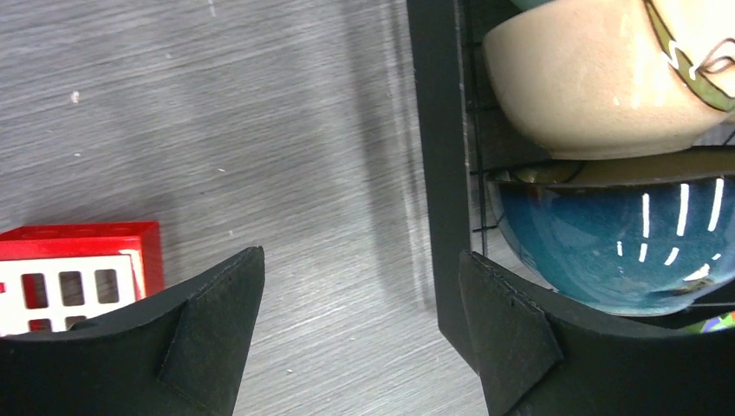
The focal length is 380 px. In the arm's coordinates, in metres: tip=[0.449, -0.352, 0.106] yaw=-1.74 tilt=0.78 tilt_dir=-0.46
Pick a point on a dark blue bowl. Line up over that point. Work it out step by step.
Dark blue bowl: at (619, 225)
Where the gripper would land: (327, 223)
Error right in the picture ≈ 0.090 m
Error up in the picture ≈ 0.013 m
Picture right, in the arm's axes = (cos(yaw), sin(yaw)) = (cos(-1.74), sin(-1.74)) = (-0.168, -0.986)
Picture up, in the arm's axes = (-sin(yaw), cos(yaw)) = (0.986, -0.168)
Move = error right * picture right + error up * picture up = 0.090 * (-0.168, -0.986) + 0.013 * (0.986, -0.168) = (-0.002, -0.091) m
Target = tip + move = (0.449, -0.352) + (-0.002, -0.091) = (0.447, -0.443) m
Distance to move = sqrt((-0.002)^2 + (-0.091)^2) = 0.091 m
Lined up already (within 0.02 m)? 0.091 >= 0.02, so no
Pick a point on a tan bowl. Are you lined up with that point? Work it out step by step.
Tan bowl: at (598, 99)
Where the gripper would land: (327, 223)
Error right in the picture ≈ 0.087 m
Error up in the picture ≈ 0.061 m
Picture right, in the arm's axes = (cos(yaw), sin(yaw)) = (cos(-1.74), sin(-1.74)) = (-0.168, -0.986)
Picture up, in the arm's axes = (-sin(yaw), cos(yaw)) = (0.986, -0.168)
Move = error right * picture right + error up * picture up = 0.087 * (-0.168, -0.986) + 0.061 * (0.986, -0.168) = (0.046, -0.096) m
Target = tip + move = (0.449, -0.352) + (0.046, -0.096) = (0.495, -0.448) m
Distance to move = sqrt(0.046^2 + (-0.096)^2) = 0.106 m
Lined up (within 0.02 m)? 0.106 >= 0.02, so no
